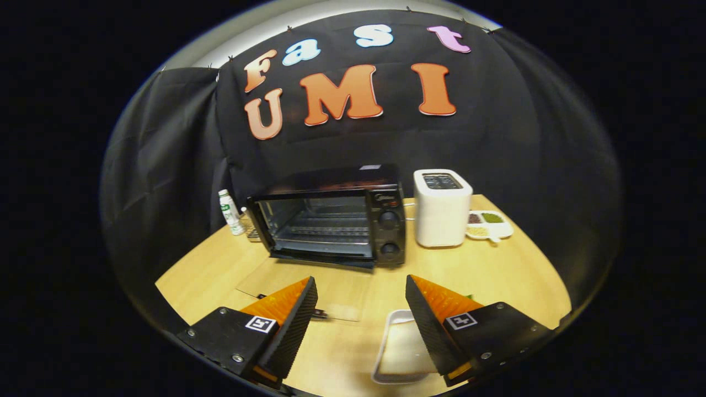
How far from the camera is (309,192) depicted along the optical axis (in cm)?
29.6

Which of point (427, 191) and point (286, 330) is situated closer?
point (286, 330)

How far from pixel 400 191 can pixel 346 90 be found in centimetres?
60.9

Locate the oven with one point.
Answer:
(336, 220)

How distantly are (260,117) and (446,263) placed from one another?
1.02m

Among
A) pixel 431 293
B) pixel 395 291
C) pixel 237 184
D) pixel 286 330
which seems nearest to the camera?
pixel 286 330

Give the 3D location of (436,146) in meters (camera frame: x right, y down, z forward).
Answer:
(0.301, -0.267, 0.628)

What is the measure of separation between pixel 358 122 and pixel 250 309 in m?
0.73

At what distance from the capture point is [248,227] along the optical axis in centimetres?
58.1

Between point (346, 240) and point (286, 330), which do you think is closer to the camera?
point (286, 330)

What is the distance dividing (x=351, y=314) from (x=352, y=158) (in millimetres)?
646

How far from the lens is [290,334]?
0.220 ft

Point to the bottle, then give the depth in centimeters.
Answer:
(230, 212), 51.6 centimeters

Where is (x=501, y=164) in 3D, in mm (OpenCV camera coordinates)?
(612, -207, 581)

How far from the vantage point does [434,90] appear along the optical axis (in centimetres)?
51.7

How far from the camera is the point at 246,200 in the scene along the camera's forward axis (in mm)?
326

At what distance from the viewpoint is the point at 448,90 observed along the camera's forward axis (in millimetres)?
499

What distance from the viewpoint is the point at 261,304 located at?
0.09 m

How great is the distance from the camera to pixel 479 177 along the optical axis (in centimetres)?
63.5
